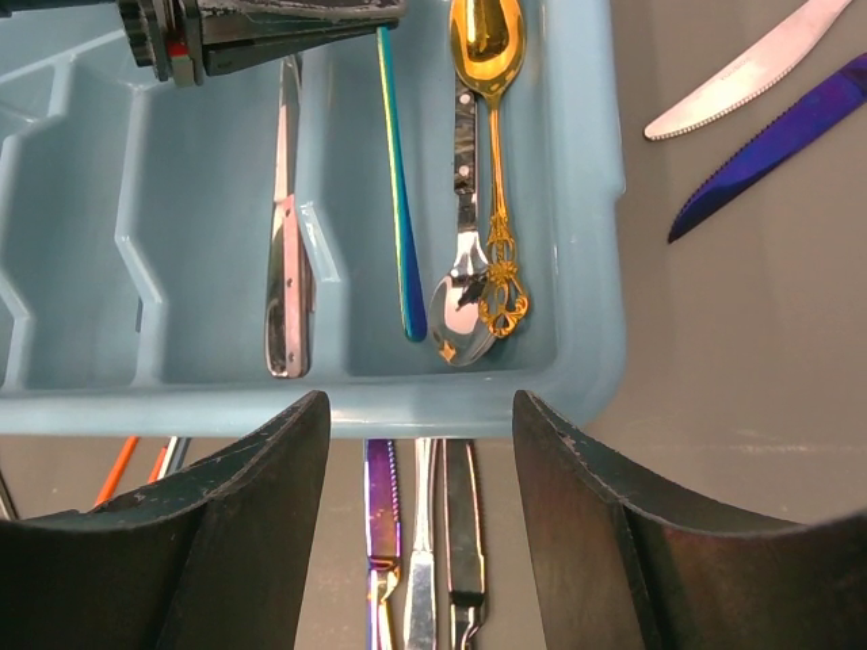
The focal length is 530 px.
Distance from the end of the fingers to the silver spoon located at x=462, y=337, please. A rough figure will do. Don't use digits. Twelve centimetres.
Distance-wise, which is closer to the fingertips: the gold spoon located at x=489, y=41 or the purple knife located at x=381, y=463? The purple knife.
What is the separation between the fingertips and the silver knife located at x=790, y=41? A rough figure will do. Don't use digits. Twenty-six centimetres.
